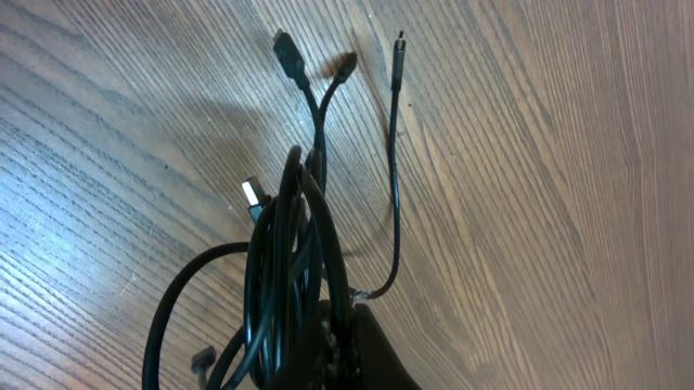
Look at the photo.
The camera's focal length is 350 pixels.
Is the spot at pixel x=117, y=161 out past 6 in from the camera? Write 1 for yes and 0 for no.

1

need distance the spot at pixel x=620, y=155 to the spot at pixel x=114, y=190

The distance from the spot at pixel x=620, y=155 to the spot at pixel x=114, y=190 is 18.8 in.

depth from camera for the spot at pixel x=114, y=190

Along the camera's viewing axis, the spot at pixel x=114, y=190 is 8.9 in out.

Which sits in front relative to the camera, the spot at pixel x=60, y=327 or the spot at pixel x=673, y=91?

In the depth comparison of the spot at pixel x=60, y=327 and the spot at pixel x=673, y=91, the closer one is the spot at pixel x=60, y=327.

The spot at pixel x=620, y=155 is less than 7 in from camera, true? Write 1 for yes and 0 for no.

0

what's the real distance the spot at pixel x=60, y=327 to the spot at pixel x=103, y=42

Taking depth into account, the spot at pixel x=60, y=327 and the spot at pixel x=103, y=42 are 7.6 in apart.

